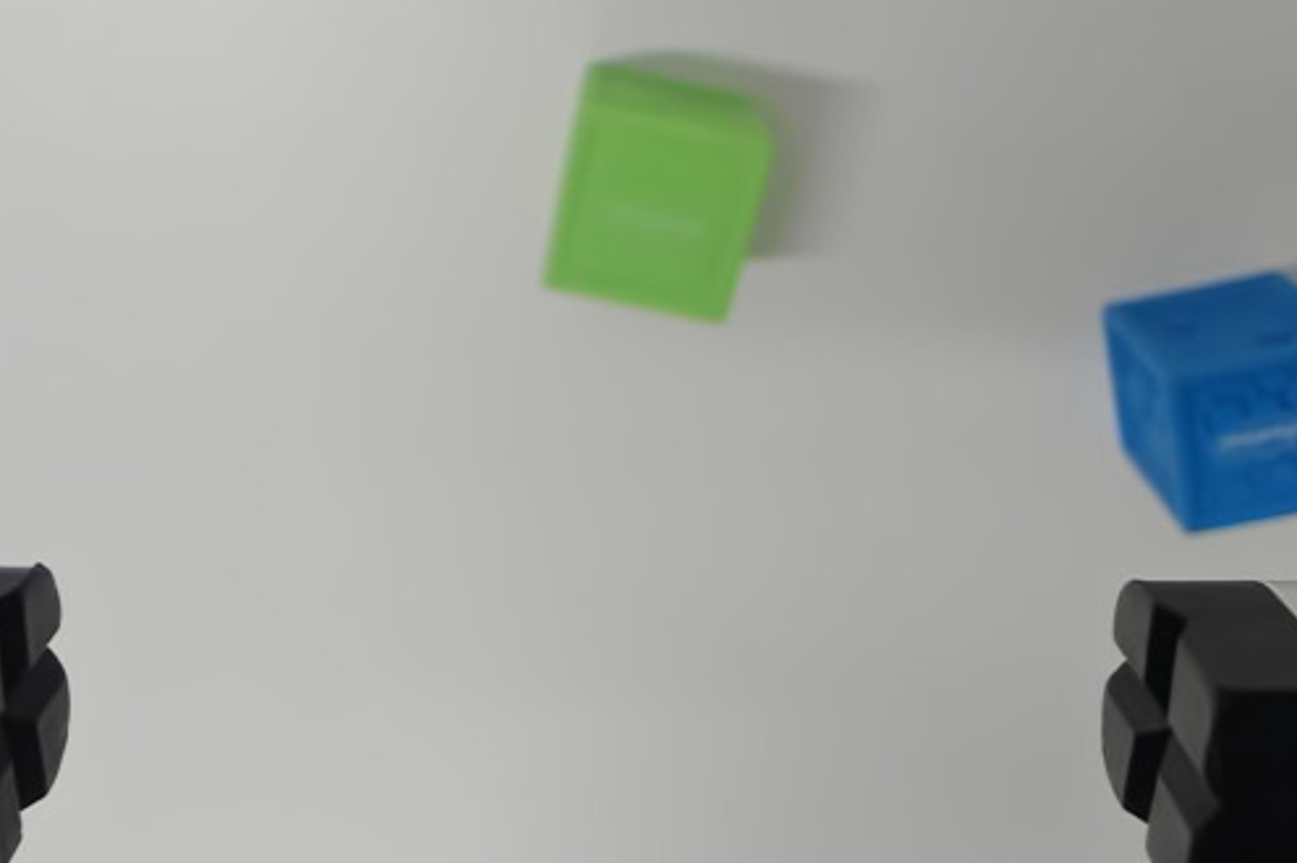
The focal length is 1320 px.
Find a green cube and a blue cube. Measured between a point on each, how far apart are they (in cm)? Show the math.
Green cube: at (665, 176), depth ≈ 36.1 cm
Blue cube: at (1240, 375), depth ≈ 37.4 cm
Gap across the image ≈ 17.1 cm
Depth gap = 37.4 − 36.1 = 1.3 cm
Total distance = √(gap across the image² + depth gap²) = √(17.1² + 1.3²) = 17.1 cm
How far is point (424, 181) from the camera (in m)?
0.418
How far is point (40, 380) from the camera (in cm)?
44.5
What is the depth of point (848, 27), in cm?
39.8
